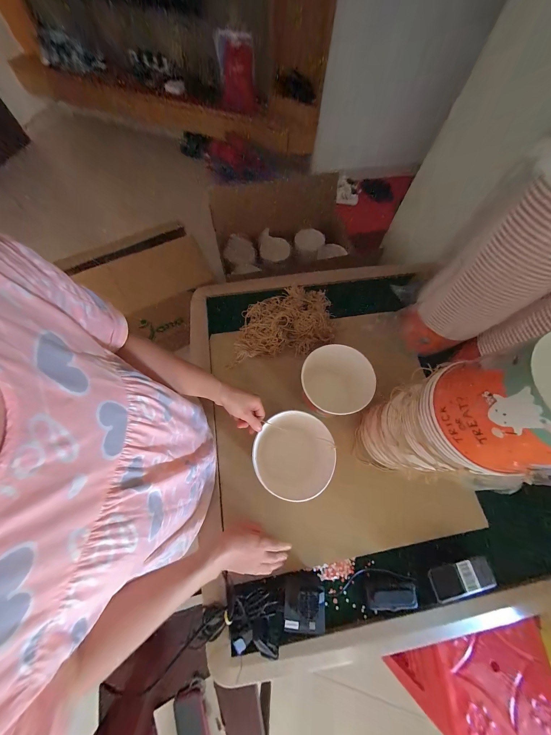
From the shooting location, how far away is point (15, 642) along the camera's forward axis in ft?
0.516

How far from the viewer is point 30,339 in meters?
0.202

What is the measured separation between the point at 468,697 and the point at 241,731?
0.601 metres

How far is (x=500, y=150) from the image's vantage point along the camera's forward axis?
1.391 feet

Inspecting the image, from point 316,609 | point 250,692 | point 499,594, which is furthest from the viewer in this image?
point 250,692

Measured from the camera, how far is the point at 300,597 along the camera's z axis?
18.16 inches

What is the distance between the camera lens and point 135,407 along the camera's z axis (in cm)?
27.7

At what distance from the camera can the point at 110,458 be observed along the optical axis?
0.240 m

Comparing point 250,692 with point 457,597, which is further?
point 250,692

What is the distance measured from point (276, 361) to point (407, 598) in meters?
0.586

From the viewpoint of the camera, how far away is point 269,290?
0.761 meters

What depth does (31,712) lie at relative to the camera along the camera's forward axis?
0.565ft

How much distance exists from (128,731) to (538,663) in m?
1.090

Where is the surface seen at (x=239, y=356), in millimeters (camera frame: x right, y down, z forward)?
(-103, -30, 665)

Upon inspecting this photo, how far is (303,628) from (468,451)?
441 millimetres

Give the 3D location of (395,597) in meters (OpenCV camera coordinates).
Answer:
(0.248, 0.473, 0.484)

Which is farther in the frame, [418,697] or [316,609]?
[418,697]

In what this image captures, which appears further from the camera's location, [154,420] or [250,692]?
[250,692]

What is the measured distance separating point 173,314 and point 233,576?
71.5 centimetres

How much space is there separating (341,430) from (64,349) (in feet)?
1.845

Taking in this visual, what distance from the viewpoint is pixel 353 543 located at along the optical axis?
51.6 cm

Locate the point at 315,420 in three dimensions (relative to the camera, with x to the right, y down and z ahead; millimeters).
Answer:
(82, 108, 477)

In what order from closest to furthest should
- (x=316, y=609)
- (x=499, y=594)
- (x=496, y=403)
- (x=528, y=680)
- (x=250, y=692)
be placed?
(x=496, y=403) → (x=316, y=609) → (x=499, y=594) → (x=528, y=680) → (x=250, y=692)
